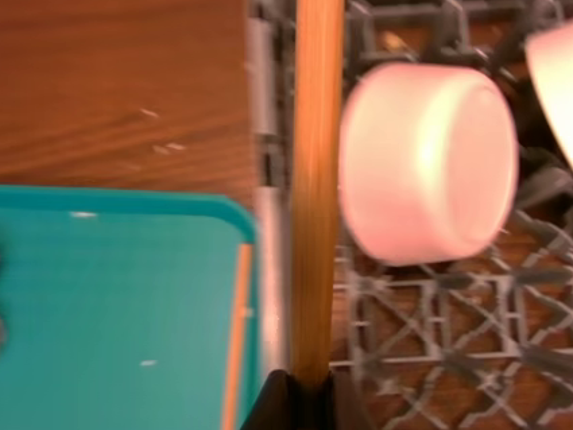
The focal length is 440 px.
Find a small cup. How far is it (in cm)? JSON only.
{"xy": [429, 144], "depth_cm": 19.7}
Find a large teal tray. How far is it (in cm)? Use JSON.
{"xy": [91, 407], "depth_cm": 31.8}
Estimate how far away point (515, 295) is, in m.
0.298
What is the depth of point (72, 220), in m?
0.336
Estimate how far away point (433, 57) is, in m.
0.295
